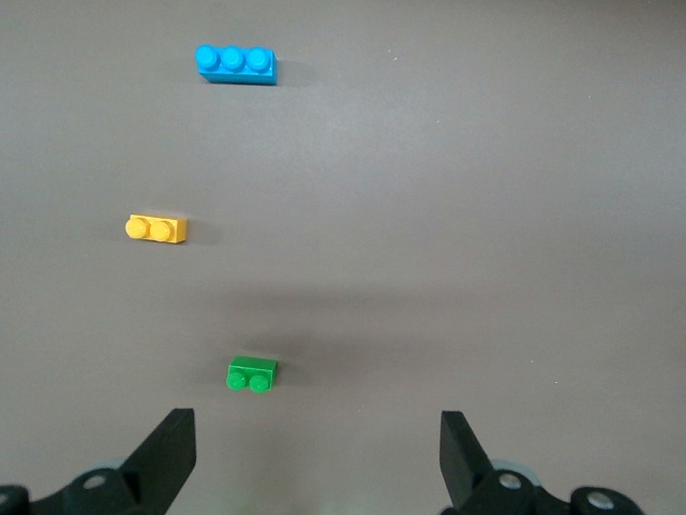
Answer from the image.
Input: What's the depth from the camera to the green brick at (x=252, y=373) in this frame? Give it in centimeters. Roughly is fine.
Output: 59 cm.
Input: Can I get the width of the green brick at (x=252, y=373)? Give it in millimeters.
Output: 66 mm.
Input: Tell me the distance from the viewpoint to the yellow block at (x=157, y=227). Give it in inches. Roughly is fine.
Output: 21 in.
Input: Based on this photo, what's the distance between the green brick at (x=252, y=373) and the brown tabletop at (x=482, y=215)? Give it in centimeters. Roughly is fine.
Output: 40 cm.
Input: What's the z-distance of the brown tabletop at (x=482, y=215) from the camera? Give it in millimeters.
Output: 600 mm.
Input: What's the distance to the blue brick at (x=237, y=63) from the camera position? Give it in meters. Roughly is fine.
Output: 0.51 m.
